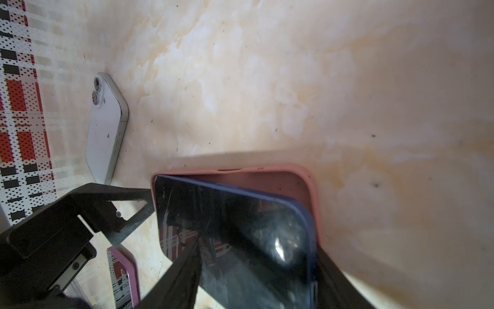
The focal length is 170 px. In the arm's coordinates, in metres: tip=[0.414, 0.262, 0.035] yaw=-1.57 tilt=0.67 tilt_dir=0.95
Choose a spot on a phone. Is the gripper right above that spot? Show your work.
Phone: pixel (240, 227)
Where the gripper would land: (248, 249)
Error right in the image ≈ -0.002 m
Error up in the image ≈ 0.013 m
Image right, in the arm's axes = (cos(yaw), sin(yaw)) = (cos(-1.57), sin(-1.57)) = (0.001, -1.000)
Image up, in the arm's axes = (-sin(yaw), cos(yaw)) = (1.000, 0.001)
Move = error right * image right + error up * image up = -0.002 * (0.001, -1.000) + 0.013 * (1.000, 0.001) = (0.013, 0.002) m
Target = tip + move = (0.414, 0.262) + (0.013, 0.002) = (0.427, 0.264) m
Distance to move = sqrt(0.013^2 + 0.002^2) = 0.013 m
Lined up (within 0.02 m)? 0.013 < 0.02, so yes
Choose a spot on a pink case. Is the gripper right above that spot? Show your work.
Pink case: pixel (307, 181)
Where the gripper would land: (248, 249)
Error right in the image ≈ 0.026 m
Error up in the image ≈ 0.034 m
Image right, in the arm's axes = (cos(yaw), sin(yaw)) = (cos(-1.57), sin(-1.57)) = (0.001, -1.000)
Image up, in the arm's axes = (-sin(yaw), cos(yaw)) = (1.000, 0.001)
Move = error right * image right + error up * image up = 0.026 * (0.001, -1.000) + 0.034 * (1.000, 0.001) = (0.034, -0.026) m
Target = tip + move = (0.414, 0.262) + (0.034, -0.026) = (0.448, 0.236) m
Distance to move = sqrt(0.034^2 + (-0.026)^2) = 0.043 m
Lined up (within 0.02 m)? 0.043 >= 0.02, so no
